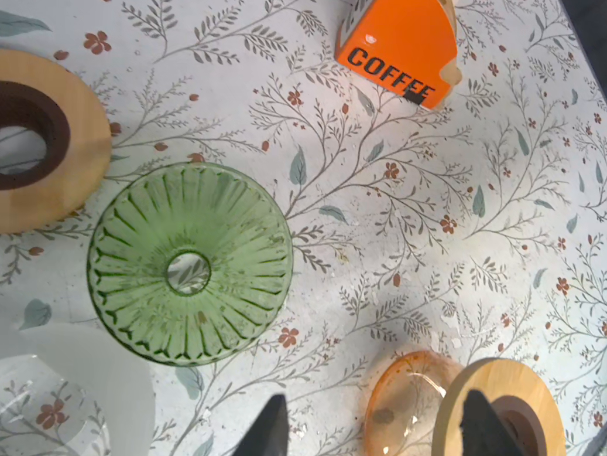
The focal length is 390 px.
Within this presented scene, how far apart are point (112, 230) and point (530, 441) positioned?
26.7 cm

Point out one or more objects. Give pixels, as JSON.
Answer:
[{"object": "green glass dripper", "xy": [188, 264]}]

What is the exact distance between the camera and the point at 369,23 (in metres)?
0.308

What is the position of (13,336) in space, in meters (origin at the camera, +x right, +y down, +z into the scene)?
(-0.156, 0.054, 0.257)

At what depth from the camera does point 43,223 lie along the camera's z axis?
0.248 metres

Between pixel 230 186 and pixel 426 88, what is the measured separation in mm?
226

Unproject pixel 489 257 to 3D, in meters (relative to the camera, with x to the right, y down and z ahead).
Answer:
(0.190, 0.028, 0.377)

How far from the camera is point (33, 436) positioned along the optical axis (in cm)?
25.2

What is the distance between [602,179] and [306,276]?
1.422ft

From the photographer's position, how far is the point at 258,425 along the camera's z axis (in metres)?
0.088

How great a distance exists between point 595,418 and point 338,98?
0.404 meters

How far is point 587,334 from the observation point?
400mm

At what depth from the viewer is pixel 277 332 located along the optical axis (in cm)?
30.1

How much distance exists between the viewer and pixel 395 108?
14.70 inches

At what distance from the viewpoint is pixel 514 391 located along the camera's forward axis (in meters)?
0.237

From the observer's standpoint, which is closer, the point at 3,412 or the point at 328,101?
the point at 3,412

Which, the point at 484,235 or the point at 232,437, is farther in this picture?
the point at 484,235

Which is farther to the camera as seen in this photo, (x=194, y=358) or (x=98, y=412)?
(x=98, y=412)
